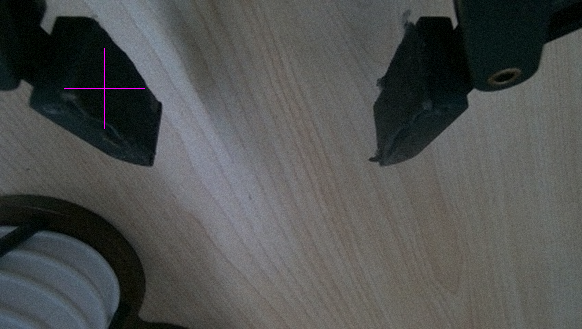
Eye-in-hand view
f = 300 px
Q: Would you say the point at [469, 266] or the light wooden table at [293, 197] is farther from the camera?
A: The point at [469, 266].
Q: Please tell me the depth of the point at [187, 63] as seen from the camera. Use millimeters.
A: About 138 mm.
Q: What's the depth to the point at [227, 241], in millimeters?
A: About 175 mm.
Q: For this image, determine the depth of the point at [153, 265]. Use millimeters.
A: About 173 mm.
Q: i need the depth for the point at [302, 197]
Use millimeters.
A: About 171 mm.
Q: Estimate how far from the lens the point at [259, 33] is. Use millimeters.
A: About 138 mm.
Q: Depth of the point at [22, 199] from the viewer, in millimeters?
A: About 143 mm.
